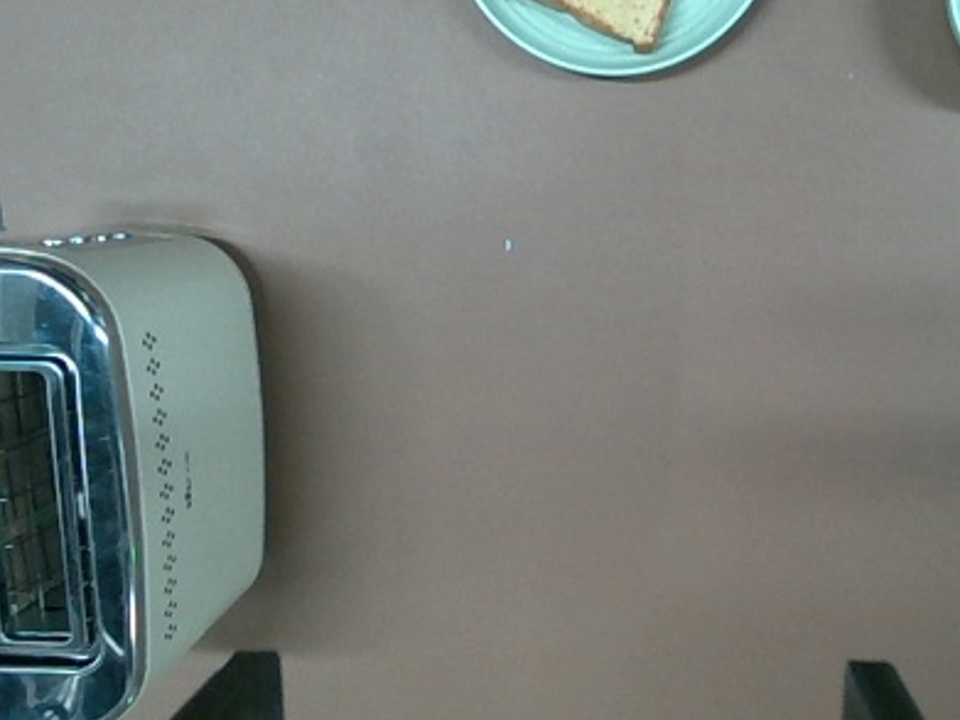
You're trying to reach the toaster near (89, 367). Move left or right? Should be left.
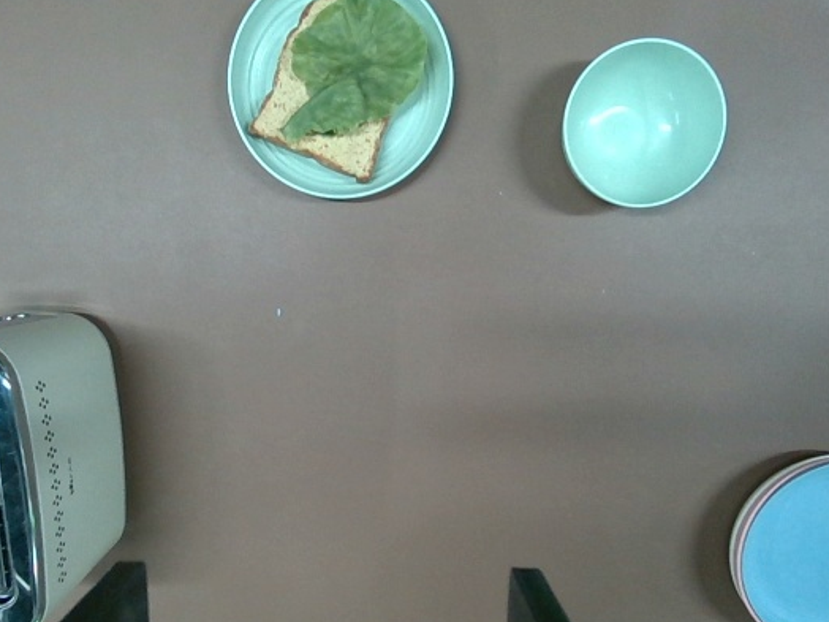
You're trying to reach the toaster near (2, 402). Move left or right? Should be left.
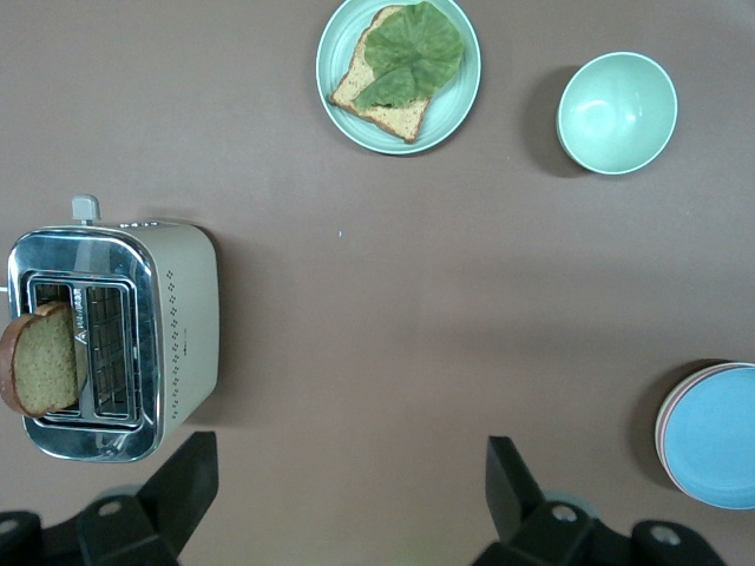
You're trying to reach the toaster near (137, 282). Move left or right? Should be left.
